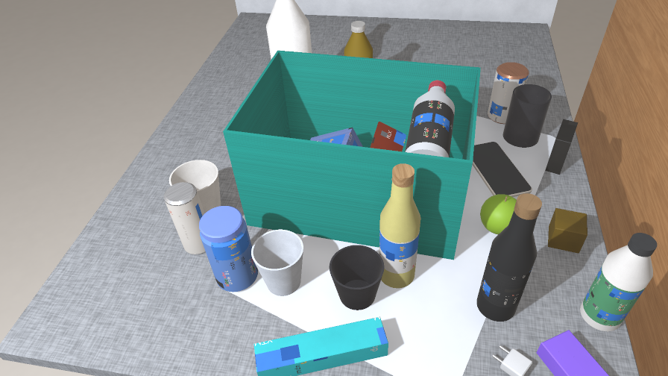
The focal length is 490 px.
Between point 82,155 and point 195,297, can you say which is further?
point 82,155

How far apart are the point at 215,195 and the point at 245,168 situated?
0.127 metres

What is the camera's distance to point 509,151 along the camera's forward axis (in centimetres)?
103.8

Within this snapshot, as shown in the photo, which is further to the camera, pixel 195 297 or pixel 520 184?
pixel 520 184

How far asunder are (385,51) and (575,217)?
29.06 inches

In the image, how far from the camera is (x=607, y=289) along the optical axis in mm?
684

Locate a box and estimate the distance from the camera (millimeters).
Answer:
(561, 146), 938 millimeters

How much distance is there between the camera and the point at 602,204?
134.0 centimetres

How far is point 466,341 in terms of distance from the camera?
73.3 centimetres

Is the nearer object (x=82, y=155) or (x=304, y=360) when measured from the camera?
(x=304, y=360)

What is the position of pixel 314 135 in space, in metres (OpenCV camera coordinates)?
(-0.043, -0.114, 1.068)

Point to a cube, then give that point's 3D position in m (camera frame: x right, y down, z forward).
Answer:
(567,230), at (0.386, 0.071, 0.814)

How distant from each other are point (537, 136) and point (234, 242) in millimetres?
676

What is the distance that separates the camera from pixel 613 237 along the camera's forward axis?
124.4 centimetres

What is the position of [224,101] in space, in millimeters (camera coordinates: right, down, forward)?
(-272, -217, 1229)

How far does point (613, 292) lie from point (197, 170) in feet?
2.352

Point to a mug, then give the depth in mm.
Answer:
[526,115], 991 mm

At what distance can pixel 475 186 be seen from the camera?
0.969 meters

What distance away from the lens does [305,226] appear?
881 mm

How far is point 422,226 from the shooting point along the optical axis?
805 mm
